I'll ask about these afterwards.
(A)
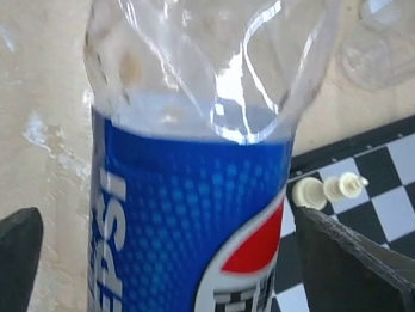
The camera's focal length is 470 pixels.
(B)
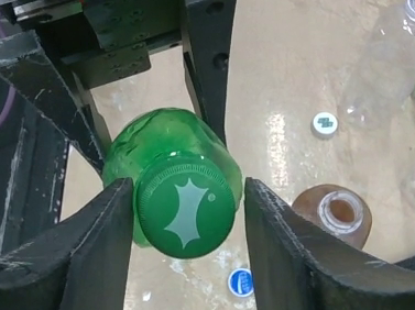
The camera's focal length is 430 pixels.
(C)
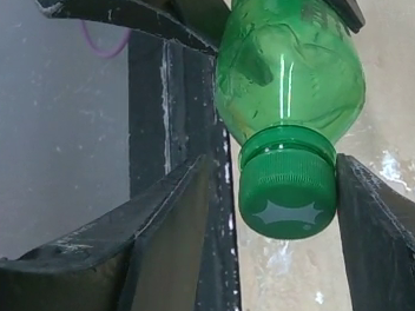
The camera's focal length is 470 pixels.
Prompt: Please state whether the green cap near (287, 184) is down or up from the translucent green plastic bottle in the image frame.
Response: Down.

